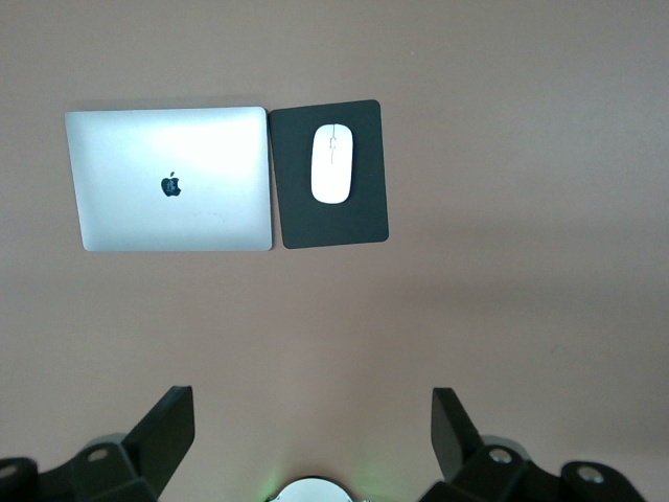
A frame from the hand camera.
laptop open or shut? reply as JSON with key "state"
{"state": "shut"}
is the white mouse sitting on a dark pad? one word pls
Yes
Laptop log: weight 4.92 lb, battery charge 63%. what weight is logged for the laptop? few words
4.92 lb
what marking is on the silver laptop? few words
dark Apple logo
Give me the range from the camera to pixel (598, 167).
59.1 centimeters or so.
